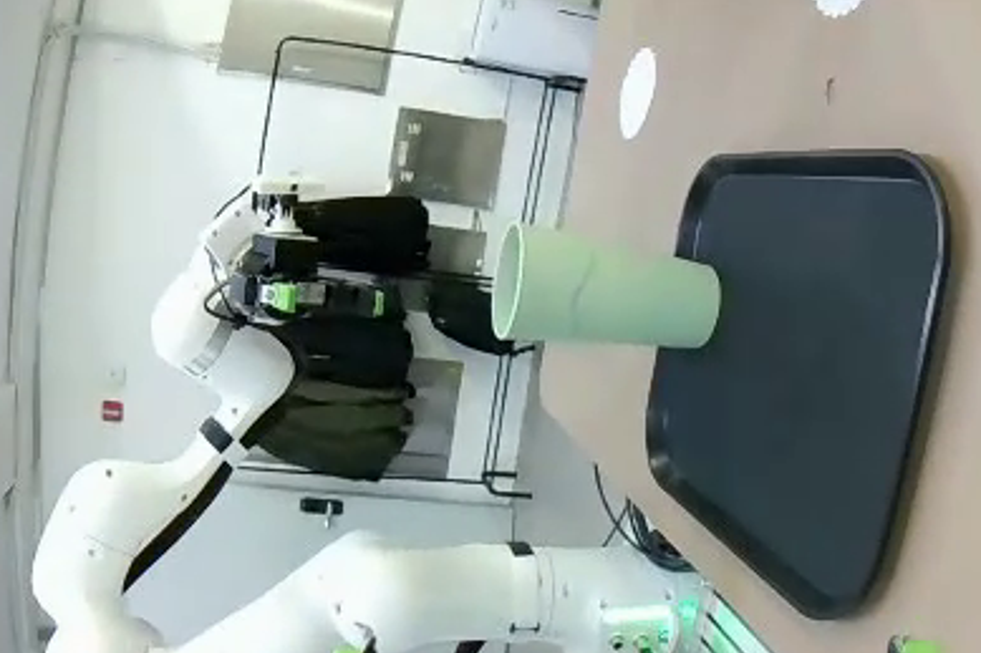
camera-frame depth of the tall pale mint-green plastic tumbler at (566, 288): 62.8 centimetres.
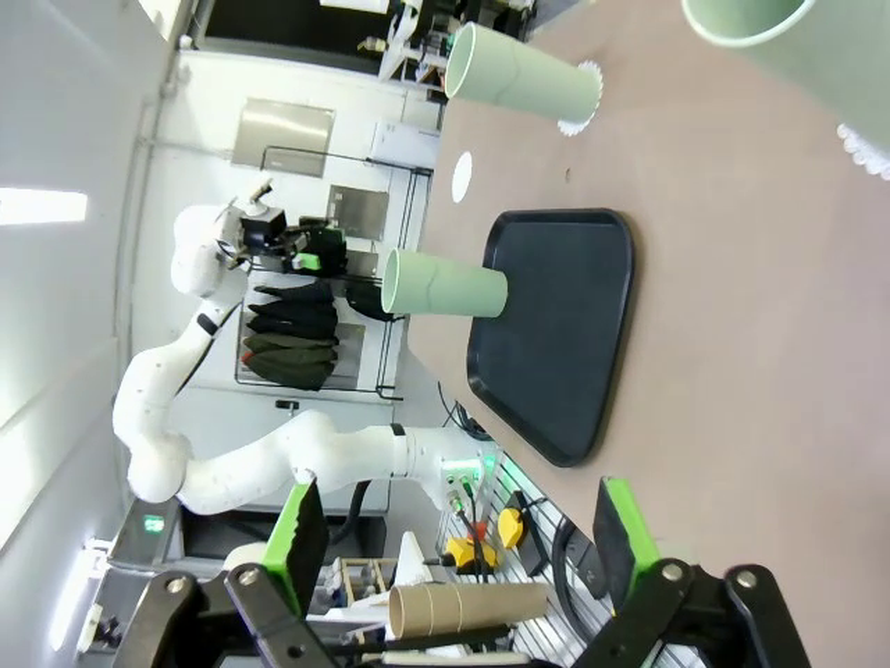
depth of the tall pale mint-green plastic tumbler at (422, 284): 62.8 centimetres.
